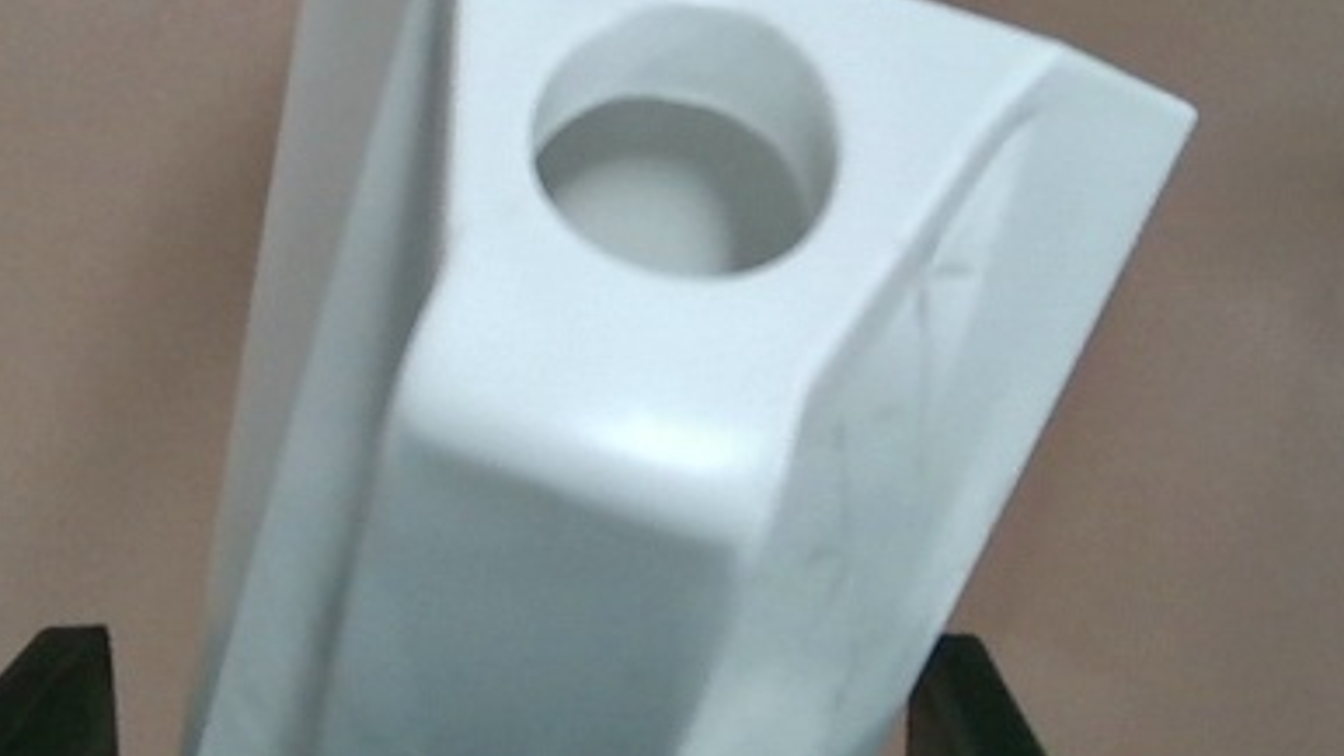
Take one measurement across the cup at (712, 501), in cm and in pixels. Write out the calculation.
True size ≈ 7.4 cm
Edge pixels: (237, 421), (982, 547)
Size in the image = √((982 − 237)² + (547 − 421)²) = 756 px
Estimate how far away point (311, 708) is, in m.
0.12
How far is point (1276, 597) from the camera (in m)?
0.61
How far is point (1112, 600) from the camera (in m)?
0.58
